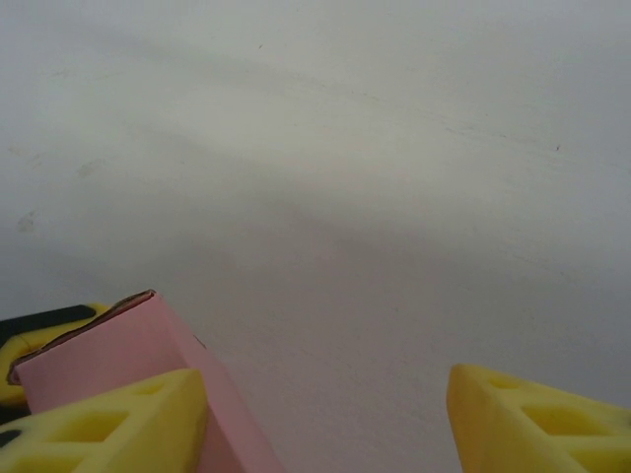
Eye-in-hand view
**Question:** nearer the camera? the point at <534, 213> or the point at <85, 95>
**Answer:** point at <534, 213>

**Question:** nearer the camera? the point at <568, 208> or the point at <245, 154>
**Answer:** point at <568, 208>

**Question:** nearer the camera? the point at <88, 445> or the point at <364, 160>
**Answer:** point at <88, 445>

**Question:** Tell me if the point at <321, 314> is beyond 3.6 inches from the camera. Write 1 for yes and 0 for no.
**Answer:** 1

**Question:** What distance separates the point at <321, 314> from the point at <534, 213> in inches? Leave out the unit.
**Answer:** 4.5

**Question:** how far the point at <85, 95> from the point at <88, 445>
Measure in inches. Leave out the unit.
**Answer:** 11.4

